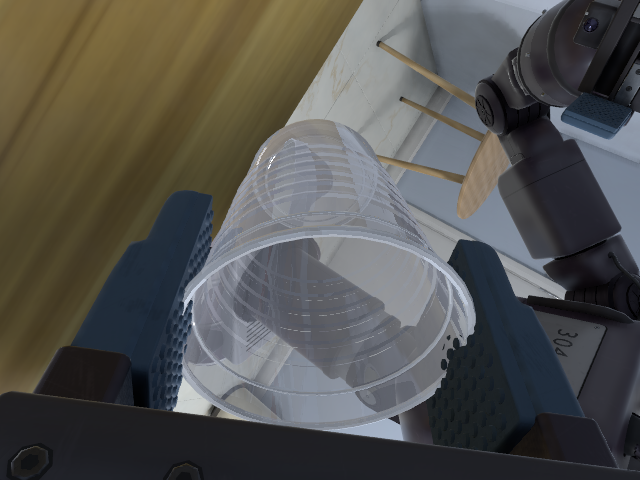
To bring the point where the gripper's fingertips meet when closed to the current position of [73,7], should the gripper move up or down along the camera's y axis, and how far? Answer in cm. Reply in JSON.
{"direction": "up", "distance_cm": 13.6}

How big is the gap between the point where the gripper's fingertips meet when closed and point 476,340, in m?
0.04

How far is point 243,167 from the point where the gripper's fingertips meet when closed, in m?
0.33

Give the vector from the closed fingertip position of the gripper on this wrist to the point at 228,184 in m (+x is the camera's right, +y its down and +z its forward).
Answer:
(-0.087, -0.060, 0.308)

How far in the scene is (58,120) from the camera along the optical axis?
0.28 metres

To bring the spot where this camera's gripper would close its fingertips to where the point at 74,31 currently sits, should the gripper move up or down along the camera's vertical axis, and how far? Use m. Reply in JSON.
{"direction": "up", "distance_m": 0.126}

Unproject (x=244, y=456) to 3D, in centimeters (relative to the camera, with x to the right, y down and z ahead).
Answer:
(-1.0, 2.8, 6.0)

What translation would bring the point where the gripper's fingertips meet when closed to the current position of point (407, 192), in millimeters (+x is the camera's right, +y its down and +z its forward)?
(485, -273, 2484)

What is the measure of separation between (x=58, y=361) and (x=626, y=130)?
2.45 m

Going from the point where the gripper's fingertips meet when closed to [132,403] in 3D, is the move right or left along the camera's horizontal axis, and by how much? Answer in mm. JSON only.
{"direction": "left", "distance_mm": 33}

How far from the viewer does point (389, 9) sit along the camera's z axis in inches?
74.38

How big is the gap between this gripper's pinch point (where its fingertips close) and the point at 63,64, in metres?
0.23

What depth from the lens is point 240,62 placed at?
0.38 m

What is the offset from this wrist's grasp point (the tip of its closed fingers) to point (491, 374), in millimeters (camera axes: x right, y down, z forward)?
(33, 19, -36)

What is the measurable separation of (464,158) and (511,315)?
2589mm

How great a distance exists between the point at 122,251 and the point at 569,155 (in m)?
0.67

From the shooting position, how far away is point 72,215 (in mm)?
323

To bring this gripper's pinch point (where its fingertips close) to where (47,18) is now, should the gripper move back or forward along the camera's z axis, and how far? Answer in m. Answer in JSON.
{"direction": "forward", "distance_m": 0.120}

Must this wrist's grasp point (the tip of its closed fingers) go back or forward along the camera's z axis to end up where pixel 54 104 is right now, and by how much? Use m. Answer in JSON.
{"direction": "forward", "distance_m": 0.145}

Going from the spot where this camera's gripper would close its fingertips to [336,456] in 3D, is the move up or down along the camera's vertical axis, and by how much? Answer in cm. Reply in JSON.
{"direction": "down", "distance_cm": 2.1}
